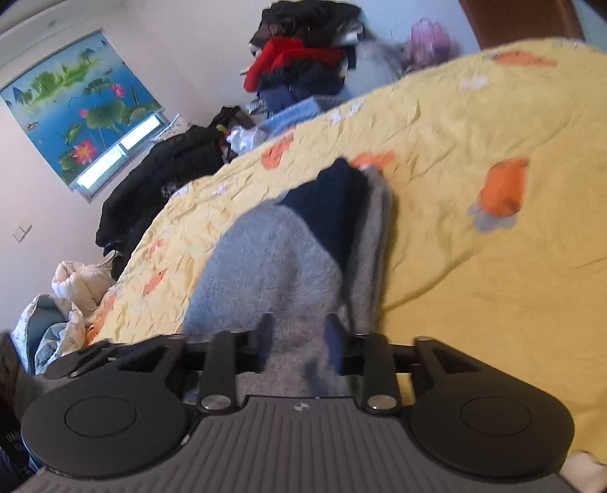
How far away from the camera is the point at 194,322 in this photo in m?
0.269

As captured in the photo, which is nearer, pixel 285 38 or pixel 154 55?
pixel 285 38

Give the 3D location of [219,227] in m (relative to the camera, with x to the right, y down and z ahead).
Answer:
(-0.147, -0.050, 0.510)

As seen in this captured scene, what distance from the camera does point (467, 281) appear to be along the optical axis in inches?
6.56

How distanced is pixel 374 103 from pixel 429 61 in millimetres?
1481

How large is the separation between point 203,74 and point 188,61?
0.252 m

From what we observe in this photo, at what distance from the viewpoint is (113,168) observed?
6.494 ft

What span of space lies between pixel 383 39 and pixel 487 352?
2354 millimetres

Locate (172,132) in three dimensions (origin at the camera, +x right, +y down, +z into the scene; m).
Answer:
(-1.097, -1.057, 2.127)

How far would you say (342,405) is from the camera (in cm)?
5.9

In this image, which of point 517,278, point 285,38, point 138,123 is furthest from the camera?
point 138,123

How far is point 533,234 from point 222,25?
286.6cm

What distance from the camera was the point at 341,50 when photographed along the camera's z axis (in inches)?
59.13

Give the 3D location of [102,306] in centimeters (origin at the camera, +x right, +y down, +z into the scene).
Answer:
(-61.7, 16.4, 72.3)

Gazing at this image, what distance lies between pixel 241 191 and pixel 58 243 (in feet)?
6.606

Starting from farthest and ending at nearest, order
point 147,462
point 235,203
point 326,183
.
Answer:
point 235,203, point 326,183, point 147,462

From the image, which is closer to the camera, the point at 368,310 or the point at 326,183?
the point at 368,310

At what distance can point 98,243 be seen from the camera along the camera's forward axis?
1010 mm

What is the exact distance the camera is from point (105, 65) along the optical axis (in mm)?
1779

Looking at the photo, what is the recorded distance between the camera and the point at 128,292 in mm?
594

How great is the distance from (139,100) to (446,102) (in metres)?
2.798

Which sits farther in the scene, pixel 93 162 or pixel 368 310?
pixel 93 162

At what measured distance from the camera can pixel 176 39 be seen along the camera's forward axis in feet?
6.883
